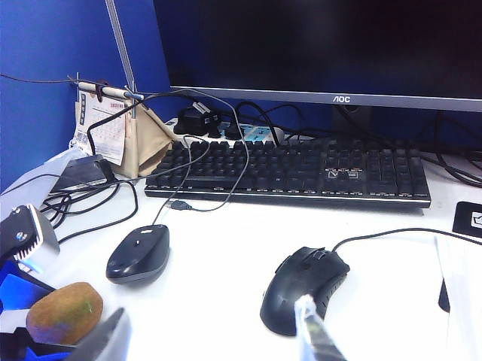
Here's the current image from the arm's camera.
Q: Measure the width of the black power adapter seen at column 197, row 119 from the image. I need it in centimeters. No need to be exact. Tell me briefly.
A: Best guess: 9 cm.
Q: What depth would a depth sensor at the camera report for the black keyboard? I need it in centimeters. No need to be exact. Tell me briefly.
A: 53 cm or so.
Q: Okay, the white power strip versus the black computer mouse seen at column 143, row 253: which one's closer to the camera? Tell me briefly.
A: The black computer mouse, I think.
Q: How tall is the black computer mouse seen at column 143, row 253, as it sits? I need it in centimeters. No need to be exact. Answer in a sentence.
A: It stands 5 cm high.
